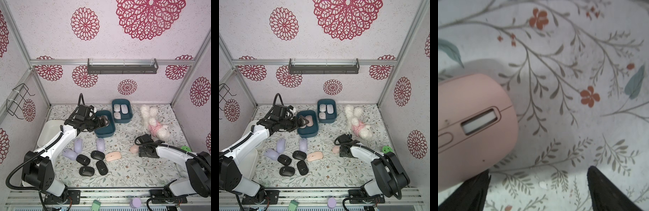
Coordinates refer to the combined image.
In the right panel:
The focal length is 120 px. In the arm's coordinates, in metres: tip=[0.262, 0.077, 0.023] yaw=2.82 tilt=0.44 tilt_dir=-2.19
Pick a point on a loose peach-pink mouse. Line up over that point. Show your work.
Loose peach-pink mouse: pixel (446, 130)
Going straight down, the gripper lands at: (536, 164)
Offset right in the image ≈ -0.056 m
Offset up in the image ≈ 0.038 m
Image right, in the arm's axes = (cos(yaw), sin(yaw)) = (cos(2.82), sin(2.82)) = (-0.949, 0.316)
Image up, in the arm's axes = (-sin(yaw), cos(yaw)) = (-0.316, -0.949)
Move = offset right × image right + offset up × image up = -0.056 × (-0.949, 0.316) + 0.038 × (-0.316, -0.949) = (0.041, -0.054) m
New position = tip + move = (0.262, 0.077) + (0.041, -0.054) = (0.303, 0.023) m
Length of the move = √(0.041² + (-0.054)²) = 0.068 m
Lined up to begin with (within 0.02 m)? 0.068 ≥ 0.02, so no
